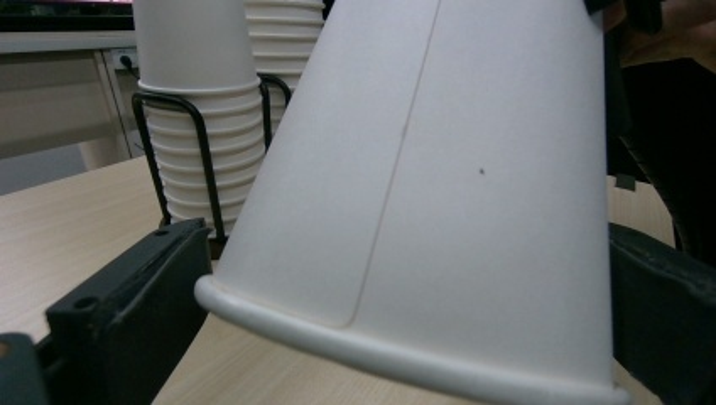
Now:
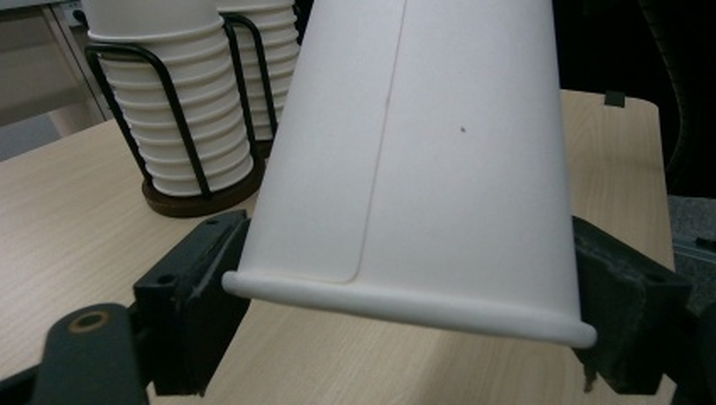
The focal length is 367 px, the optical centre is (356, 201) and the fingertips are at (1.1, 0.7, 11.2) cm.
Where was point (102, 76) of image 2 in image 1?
[142, 120]
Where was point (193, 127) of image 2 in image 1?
[218, 174]
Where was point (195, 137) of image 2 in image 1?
[218, 183]
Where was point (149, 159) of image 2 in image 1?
[171, 199]
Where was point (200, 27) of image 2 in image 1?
[238, 86]
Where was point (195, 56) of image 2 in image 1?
[230, 110]
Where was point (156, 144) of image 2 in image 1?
[181, 186]
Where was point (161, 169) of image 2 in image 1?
[181, 210]
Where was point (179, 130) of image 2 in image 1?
[205, 176]
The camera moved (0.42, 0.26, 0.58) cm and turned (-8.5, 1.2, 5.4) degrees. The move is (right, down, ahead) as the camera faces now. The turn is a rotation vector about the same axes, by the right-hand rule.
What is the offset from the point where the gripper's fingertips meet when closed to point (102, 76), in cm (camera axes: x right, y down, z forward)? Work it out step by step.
Same point in image 1: (142, 120)
Lens distortion: small, but the point shifts too little to triangulate reliably
Estimated depth ≈ 23.7 cm
Right of the camera ≈ -16.6 cm
Down from the camera ≈ -8.1 cm
Offset = (right, down, depth) - fingertips = (-16.6, -8.1, 23.7) - (1.1, 0.7, 11.2) = (-17.7, -8.8, 12.5) cm
Between the fingers? no
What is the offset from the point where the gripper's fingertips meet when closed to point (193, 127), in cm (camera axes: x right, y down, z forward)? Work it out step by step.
Same point in image 1: (218, 174)
Lens distortion: small
Corrected for the turn = (218, 174) rotated by (8.5, -1.2, -5.4) degrees = (202, 132)
Shift in x = 202 - 193 = 9 px, too small to triangulate
Estimated depth ≈ 24.6 cm
Right of the camera = (x - centre x) · depth / focal length = (193 - 356) · 24.6 / 367 = -10.9 cm
Down from the camera = (y - centre y) · depth / focal length = (127 - 201) · 24.6 / 367 = -5.0 cm
Offset = (right, down, depth) - fingertips = (-10.9, -5.0, 24.6) - (1.1, 0.7, 11.2) = (-12.0, -5.7, 13.4) cm
Between the fingers? no
